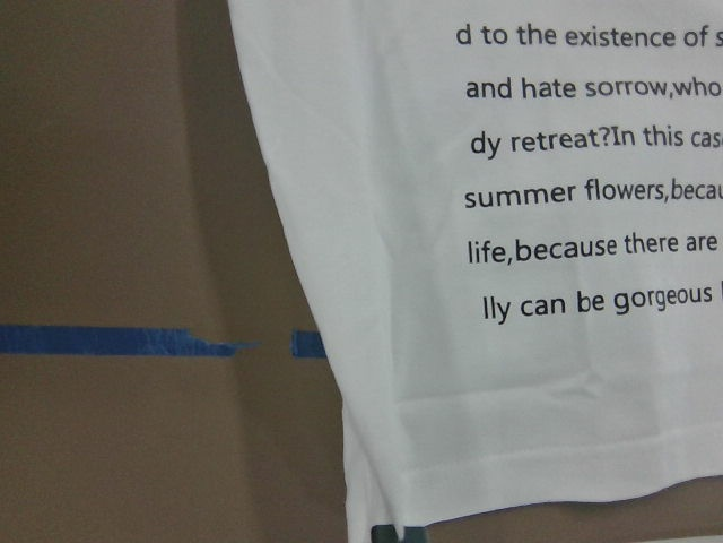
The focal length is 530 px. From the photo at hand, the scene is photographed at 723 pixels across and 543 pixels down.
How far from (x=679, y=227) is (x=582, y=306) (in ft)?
0.181

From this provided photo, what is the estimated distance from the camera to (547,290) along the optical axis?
0.689 feet

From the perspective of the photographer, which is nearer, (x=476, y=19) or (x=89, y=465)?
(x=89, y=465)

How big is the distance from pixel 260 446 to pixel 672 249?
0.184 metres

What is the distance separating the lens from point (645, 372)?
0.214 meters

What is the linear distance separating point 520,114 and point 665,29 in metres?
0.079

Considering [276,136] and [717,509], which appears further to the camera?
[717,509]

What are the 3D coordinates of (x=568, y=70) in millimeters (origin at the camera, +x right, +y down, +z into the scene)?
(85, -83, 215)

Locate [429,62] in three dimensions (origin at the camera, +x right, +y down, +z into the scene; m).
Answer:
(0.026, -0.083, 0.205)

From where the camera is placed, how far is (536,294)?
0.209m

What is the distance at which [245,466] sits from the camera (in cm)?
19.2

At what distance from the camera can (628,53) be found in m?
0.220

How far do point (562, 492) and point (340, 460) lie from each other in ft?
0.296

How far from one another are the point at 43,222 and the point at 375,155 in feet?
0.398

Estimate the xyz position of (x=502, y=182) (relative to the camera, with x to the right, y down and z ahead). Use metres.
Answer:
(0.056, -0.036, 0.208)

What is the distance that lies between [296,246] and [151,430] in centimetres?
8.4

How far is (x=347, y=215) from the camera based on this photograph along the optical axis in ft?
0.616

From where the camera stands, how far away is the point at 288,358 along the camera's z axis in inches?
7.75

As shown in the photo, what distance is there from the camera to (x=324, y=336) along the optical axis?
17.5 centimetres

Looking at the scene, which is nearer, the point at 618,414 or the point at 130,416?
the point at 130,416

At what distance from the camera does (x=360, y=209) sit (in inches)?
7.49
